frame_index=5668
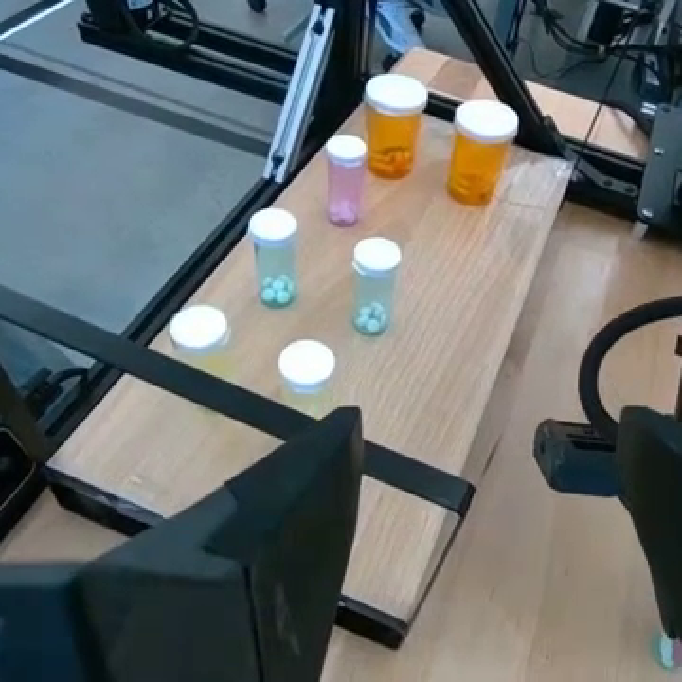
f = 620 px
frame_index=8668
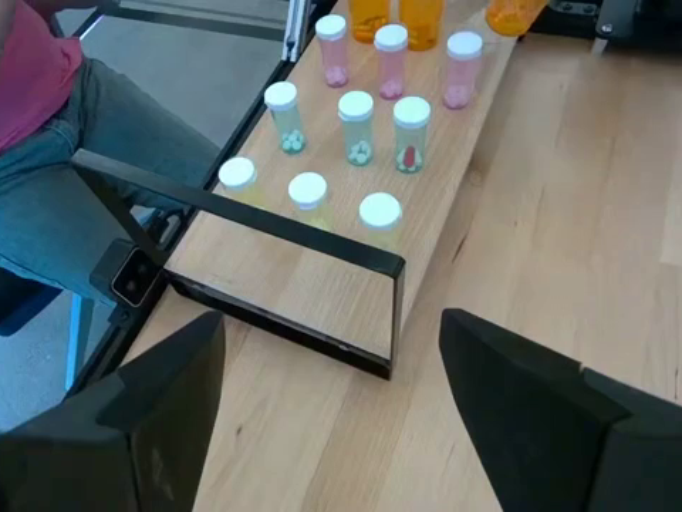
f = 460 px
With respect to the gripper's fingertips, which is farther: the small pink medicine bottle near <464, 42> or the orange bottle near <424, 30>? orange bottle
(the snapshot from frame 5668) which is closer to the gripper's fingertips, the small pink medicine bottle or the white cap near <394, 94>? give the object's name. small pink medicine bottle
